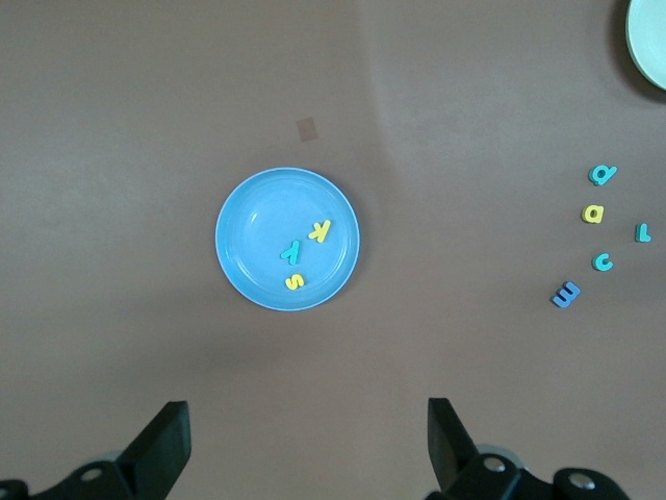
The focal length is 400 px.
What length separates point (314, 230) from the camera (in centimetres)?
56.8

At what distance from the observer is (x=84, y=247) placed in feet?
1.901

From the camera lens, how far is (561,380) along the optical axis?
604 millimetres

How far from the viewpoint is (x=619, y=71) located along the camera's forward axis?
0.543 meters

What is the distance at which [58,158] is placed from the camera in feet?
1.844

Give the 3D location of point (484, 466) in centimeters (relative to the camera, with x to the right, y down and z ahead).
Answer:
(3.8, 5.5, 10.3)

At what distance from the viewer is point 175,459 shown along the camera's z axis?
0.137 metres

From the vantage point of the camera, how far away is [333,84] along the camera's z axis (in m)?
0.547

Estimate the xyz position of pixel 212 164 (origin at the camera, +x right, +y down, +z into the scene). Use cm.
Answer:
(-17.3, -12.6, 56.3)

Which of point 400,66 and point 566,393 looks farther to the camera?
point 566,393

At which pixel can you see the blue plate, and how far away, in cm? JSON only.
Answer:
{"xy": [240, 224], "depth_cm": 56.8}

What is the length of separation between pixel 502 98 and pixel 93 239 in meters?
0.610

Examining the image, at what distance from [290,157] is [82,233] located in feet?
1.051

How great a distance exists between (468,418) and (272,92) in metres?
0.557

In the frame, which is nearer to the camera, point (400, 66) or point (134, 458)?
point (134, 458)

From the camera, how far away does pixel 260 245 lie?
1.885 ft

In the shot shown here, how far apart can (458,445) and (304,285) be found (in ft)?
1.546

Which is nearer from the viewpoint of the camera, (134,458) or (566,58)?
(134,458)
